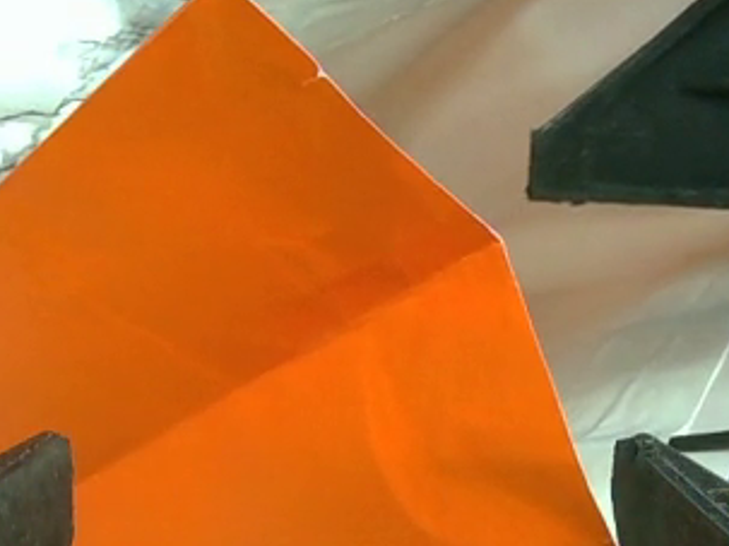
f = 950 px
**Question:** Which one is deeper in the image, the surface at (518, 128) or the surface at (287, 453)? Tell me briefly.
**Answer:** Probably the surface at (518, 128).

**Question:** When you look at this picture and think about how far things are from the camera, which would you say is nearer, the surface at (511, 135) or the surface at (297, 376)? Tell me briefly.
**Answer:** Going with the surface at (297, 376).

**Question:** The surface at (665, 87) is how far from the camera (meters)? Tell me briefly.
**Answer:** 0.188 m, roughly.

**Question:** Quick one: depth of the surface at (174, 222) (meters)? Tell me briefly.
**Answer:** I'd estimate 0.139 m.

**Question:** What's the distance to the surface at (633, 542) from the camera position (meters)? Tell me briefly.
**Answer:** Around 0.134 m.

**Question:** The surface at (297, 376) from the surface at (511, 135), distance (meters)? Tell me briefly.
**Answer:** The distance is about 0.204 m.

**Question:** Based on this photo, what's the distance between the surface at (287, 453) and the surface at (518, 128) (meters)? Tell me briefly.
**Answer:** Best guess: 0.204 m.

